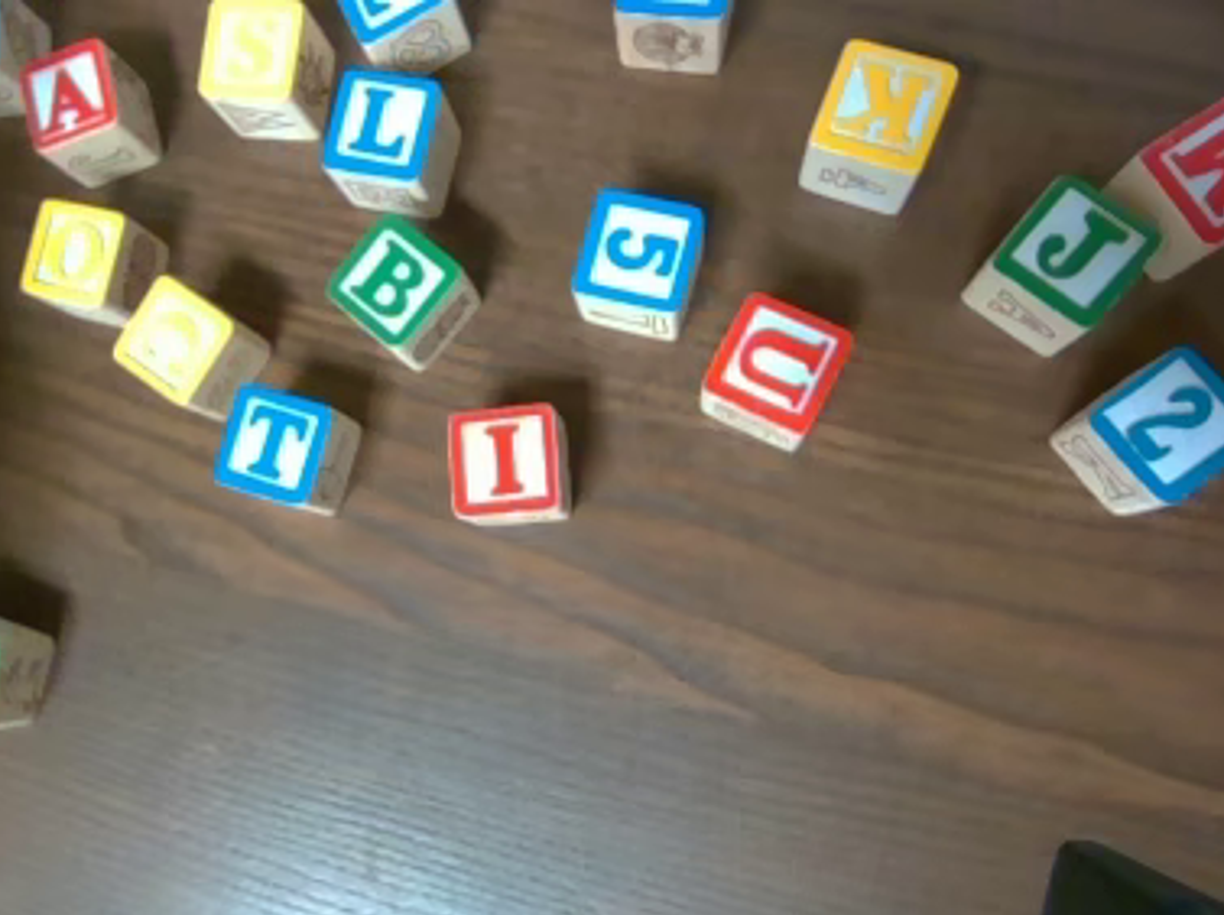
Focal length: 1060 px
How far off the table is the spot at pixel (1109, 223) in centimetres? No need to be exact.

roughly 3 cm

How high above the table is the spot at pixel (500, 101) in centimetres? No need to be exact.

roughly 0 cm

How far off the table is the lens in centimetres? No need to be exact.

roughly 31 cm

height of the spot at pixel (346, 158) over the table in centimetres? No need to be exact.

roughly 3 cm

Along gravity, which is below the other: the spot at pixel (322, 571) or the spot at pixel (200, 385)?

the spot at pixel (322, 571)

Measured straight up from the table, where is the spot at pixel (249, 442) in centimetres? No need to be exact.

roughly 3 cm

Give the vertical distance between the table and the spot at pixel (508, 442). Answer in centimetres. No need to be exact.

roughly 3 cm

